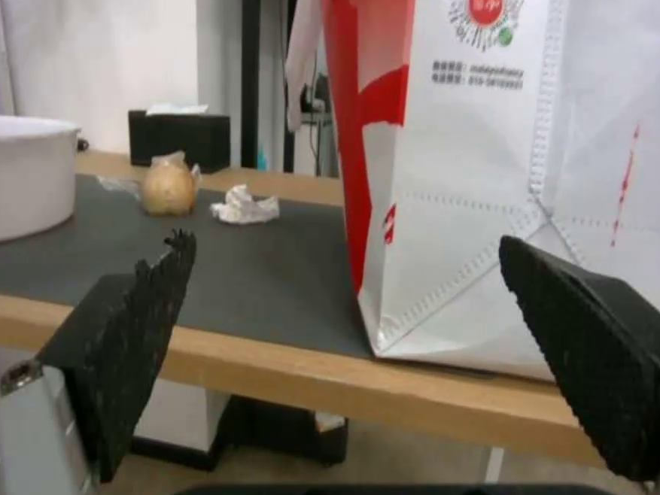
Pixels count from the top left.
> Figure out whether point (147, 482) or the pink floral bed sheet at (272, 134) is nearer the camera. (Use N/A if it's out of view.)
N/A
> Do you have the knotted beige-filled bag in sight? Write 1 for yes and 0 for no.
1
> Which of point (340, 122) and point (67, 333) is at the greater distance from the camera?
point (340, 122)
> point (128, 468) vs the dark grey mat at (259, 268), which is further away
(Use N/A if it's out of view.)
point (128, 468)
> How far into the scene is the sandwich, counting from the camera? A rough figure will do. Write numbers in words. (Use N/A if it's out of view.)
N/A
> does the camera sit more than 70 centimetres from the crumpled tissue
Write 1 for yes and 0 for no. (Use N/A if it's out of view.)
0
